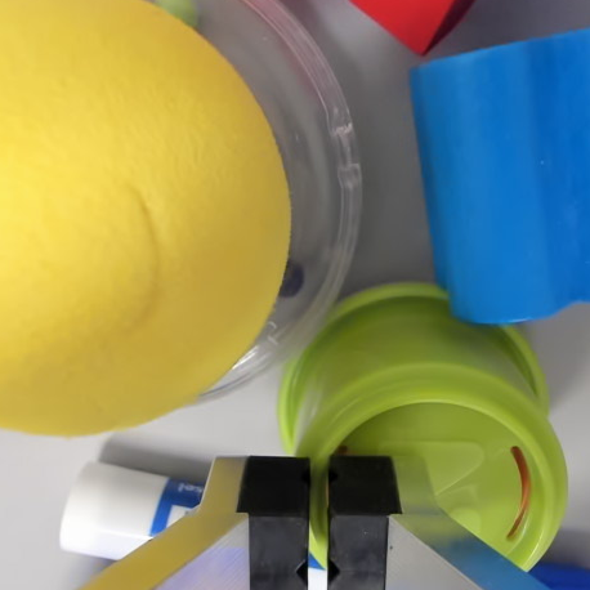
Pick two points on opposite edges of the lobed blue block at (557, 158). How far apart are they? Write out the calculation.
Actual span ≈ 4.0 cm
Opposite edges: (541, 39), (578, 303)
Apparent span = √((578 - 541)² + (303 - 39)²) = 267 px
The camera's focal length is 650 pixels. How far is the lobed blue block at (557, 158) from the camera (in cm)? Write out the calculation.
Depth = focal length × actual span / apparent span = 650 × 4.0 / 267 = 9.7 cm
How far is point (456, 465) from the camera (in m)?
0.11
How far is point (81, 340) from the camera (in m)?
0.08
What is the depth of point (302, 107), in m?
0.12
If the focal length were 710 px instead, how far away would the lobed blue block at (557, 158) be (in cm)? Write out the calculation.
Depth = focal length × actual span / apparent span = 710 × 4.0 / 267 = 10.6 cm
